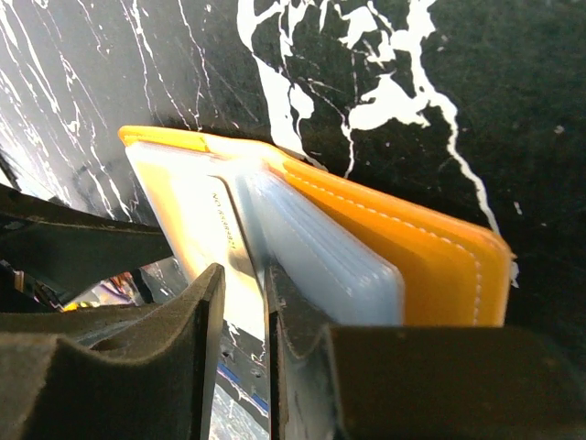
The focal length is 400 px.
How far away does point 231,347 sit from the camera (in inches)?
10.96

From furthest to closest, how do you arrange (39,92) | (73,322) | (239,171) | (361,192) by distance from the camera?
(39,92) → (73,322) → (239,171) → (361,192)

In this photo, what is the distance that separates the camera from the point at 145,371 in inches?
2.08

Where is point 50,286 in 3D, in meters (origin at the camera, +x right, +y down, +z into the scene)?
(-0.128, 0.035, 0.199)

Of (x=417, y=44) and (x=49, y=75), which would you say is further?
(x=49, y=75)

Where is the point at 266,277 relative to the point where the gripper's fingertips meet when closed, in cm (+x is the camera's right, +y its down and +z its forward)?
(1.0, 0.0, -1.4)

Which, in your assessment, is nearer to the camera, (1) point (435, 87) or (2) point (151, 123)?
(1) point (435, 87)

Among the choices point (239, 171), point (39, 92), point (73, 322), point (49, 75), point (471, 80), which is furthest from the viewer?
point (39, 92)

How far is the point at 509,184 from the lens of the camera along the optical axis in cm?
7.7

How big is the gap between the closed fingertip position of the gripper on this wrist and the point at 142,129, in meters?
0.070

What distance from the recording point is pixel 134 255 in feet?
0.665

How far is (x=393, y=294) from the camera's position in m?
0.089

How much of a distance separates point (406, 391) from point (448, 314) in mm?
63

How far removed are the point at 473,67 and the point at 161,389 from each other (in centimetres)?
7.5

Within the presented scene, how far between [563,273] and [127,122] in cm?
17.3

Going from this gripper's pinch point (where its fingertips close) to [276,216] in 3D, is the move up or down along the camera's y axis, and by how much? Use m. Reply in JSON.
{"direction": "up", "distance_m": 0.020}

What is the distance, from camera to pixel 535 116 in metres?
0.068

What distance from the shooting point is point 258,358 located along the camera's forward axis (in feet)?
0.796

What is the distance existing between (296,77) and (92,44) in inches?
4.46

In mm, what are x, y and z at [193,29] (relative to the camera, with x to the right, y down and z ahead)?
(-29, -55, 112)

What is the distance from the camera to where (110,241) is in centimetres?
18.9

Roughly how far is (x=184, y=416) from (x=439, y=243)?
0.209ft

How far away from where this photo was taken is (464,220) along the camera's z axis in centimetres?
8.8

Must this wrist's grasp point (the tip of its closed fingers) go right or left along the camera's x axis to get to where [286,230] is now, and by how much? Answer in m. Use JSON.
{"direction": "right", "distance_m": 0.017}

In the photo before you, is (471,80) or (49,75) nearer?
(471,80)

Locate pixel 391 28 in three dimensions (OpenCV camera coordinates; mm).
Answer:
(18, -35, 75)

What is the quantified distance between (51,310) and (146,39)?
15.4cm
